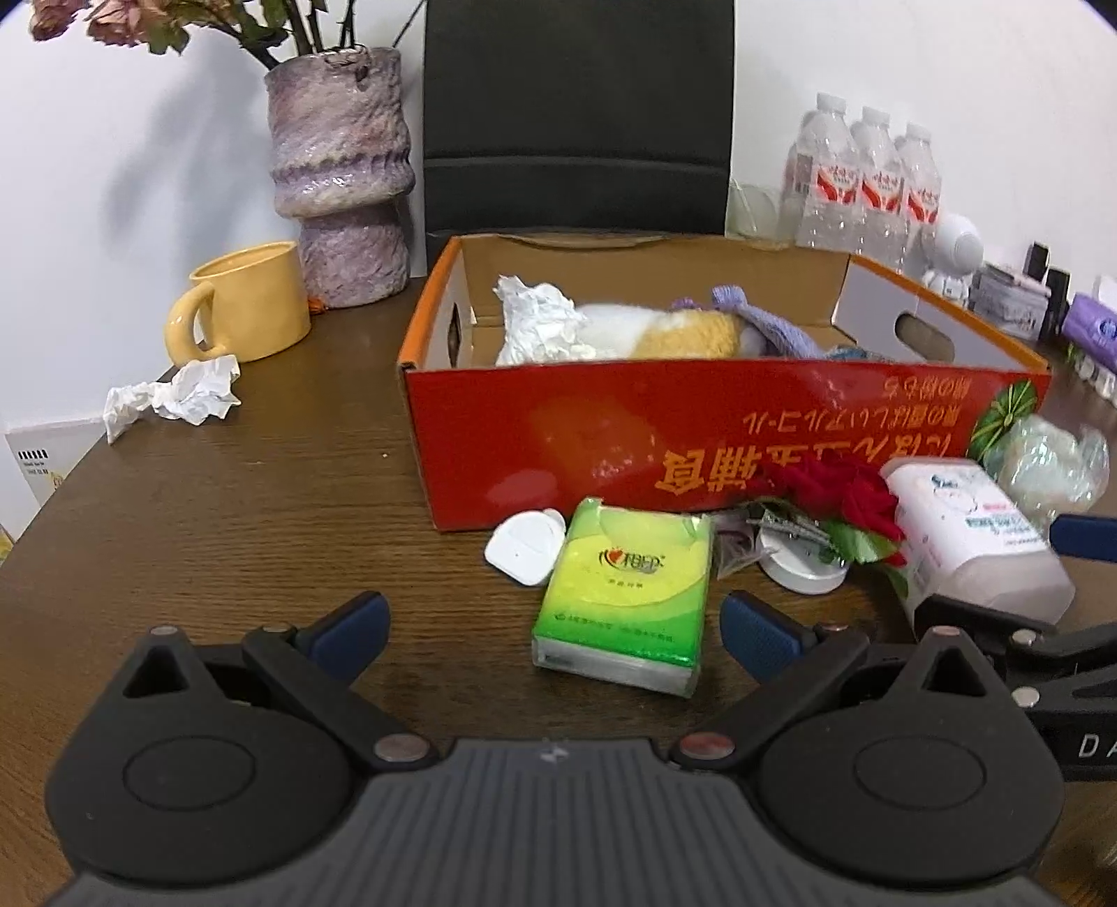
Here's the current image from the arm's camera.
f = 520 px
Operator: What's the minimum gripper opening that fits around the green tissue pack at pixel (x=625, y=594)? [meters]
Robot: It's about 0.05 meters across.
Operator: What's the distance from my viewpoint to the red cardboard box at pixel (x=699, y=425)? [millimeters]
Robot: Its depth is about 178 millimeters.
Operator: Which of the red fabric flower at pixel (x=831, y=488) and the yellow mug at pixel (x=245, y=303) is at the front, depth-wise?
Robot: Looks like the red fabric flower.
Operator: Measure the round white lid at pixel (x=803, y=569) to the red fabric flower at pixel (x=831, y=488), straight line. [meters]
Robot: 0.03 meters
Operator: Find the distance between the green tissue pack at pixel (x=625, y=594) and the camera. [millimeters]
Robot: Depth: 153 millimeters.
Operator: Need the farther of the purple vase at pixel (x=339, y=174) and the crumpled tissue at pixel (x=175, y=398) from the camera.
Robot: Farther: the purple vase
